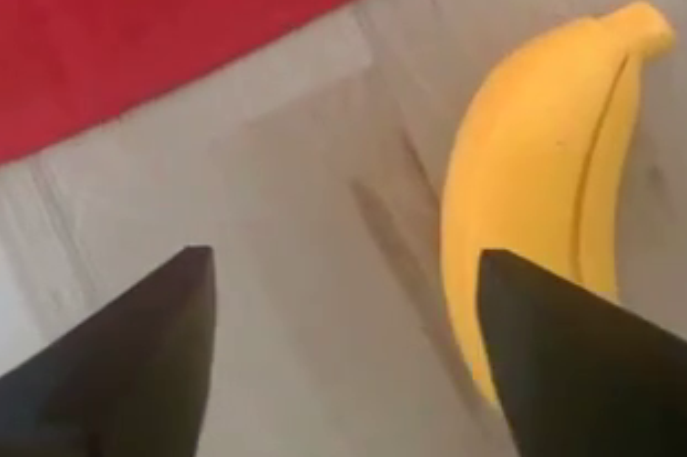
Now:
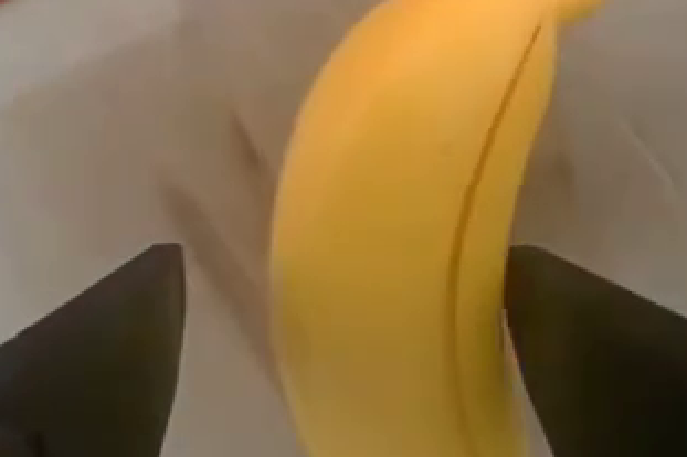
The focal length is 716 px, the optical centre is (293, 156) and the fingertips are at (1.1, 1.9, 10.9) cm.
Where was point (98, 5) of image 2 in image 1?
[311, 56]
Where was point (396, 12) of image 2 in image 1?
[522, 58]
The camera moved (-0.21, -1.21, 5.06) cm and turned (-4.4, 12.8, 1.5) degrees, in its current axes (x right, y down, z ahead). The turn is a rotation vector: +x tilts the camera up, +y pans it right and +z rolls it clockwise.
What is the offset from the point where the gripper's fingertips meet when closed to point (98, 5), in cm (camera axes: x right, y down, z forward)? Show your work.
In image 1: (311, 56)
Lens distortion: small
Without the rotation = (311, 56) rotated by (4.4, -12.8, -1.5) degrees = (145, -2)
Disparity in x = 145 − 98 = 47 px
Pixels from centre = 145 − 293 = -148 px
Depth = (focal length × move right − pixels from centre × move ahead) ÷ disparity = (716 × (-0.21) − (-148) × 5.06) ÷ 47 = (-150.36 − (-748.88)) ÷ 47 = 598.52 ÷ 47 = 12.7 cm
Right of the camera = (x − centre x) × depth ÷ focal length = (98 − 293) × 12.7 ÷ 716 = -3.5 cm
Down from the camera = (y − centre y) × depth ÷ focal length = (5 − 156) × 12.7 ÷ 716 = -2.7 cm
From the fingertips = (right, down, depth) − fingertips = (-3.5, -2.7, 12.7) − (1.1, 1.9, 10.9) = (-4.6, -4.6, 1.8) cm
Between the fingers? no
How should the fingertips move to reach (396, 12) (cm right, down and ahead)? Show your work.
In image 1: (522, 58)
Lens distortion: small
Without the rotation = (522, 58) rotated by (4.4, -12.8, -1.5) degrees = (353, 3)
Disparity in x = 353 − 396 = -43 px
Pixels from centre = 353 − 293 = 60 px
Depth = (focal length × move right − pixels from centre × move ahead) ÷ disparity = (716 × (-0.21) − 60 × 5.06) ÷ (-43) = (-150.36 − 303.6) ÷ (-43) = -453.96 ÷ (-43) = 10.6 cm
Right of the camera = (x − centre x) × depth ÷ focal length = (396 − 293) × 10.6 ÷ 716 = 1.5 cm
Down from the camera = (y − centre y) × depth ÷ focal length = (12 − 156) × 10.6 ÷ 716 = -2.1 cm
From the fingertips = (right, down, depth) − fingertips = (1.5, -2.1, 10.6) − (1.1, 1.9, 10.9) = (0.4, -4.0, -0.3) cm
Between the fingers? no
